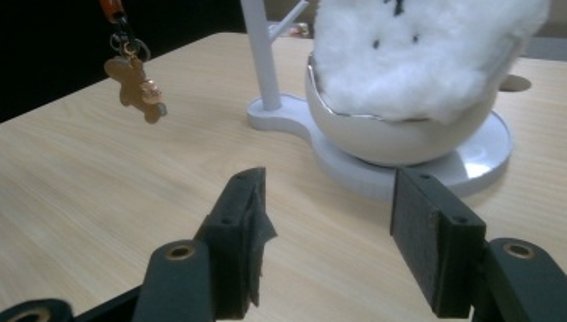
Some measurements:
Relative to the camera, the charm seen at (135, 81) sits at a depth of 10.4 inches.
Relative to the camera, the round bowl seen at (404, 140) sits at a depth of 8.2 inches.
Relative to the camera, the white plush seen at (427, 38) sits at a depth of 7.7 inches.
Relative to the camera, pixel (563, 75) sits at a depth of 14.4 inches.
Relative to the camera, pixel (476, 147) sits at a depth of 10.2 inches.
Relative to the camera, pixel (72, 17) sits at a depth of 32.3 inches.
